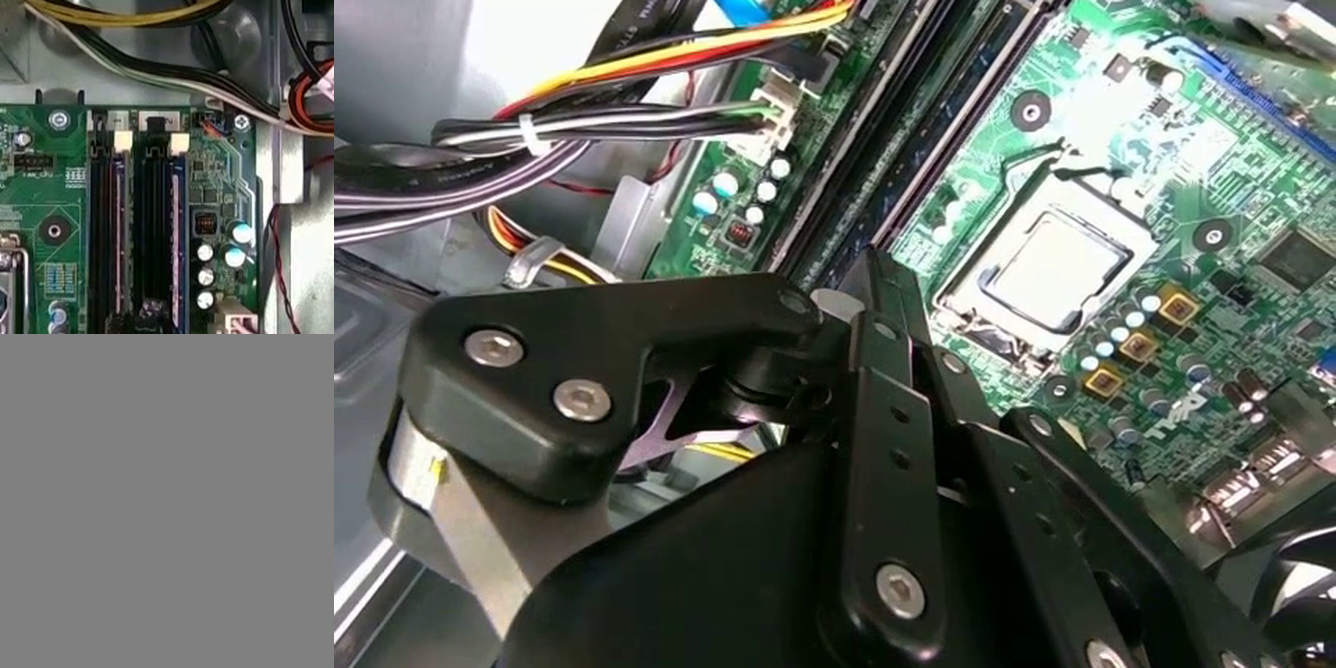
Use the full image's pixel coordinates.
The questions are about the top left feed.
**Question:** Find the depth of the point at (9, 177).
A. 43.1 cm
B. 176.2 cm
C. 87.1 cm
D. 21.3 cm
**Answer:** D

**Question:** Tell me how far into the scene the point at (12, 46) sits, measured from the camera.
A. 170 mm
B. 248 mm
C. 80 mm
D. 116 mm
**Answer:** A

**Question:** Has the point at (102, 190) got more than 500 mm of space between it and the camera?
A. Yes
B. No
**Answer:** B

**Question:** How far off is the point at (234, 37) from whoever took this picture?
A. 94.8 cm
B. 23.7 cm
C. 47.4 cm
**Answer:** B

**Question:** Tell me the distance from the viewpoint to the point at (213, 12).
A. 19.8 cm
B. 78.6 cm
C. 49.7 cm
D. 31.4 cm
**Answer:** A

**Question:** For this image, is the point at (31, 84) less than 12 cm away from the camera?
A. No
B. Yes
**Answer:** A

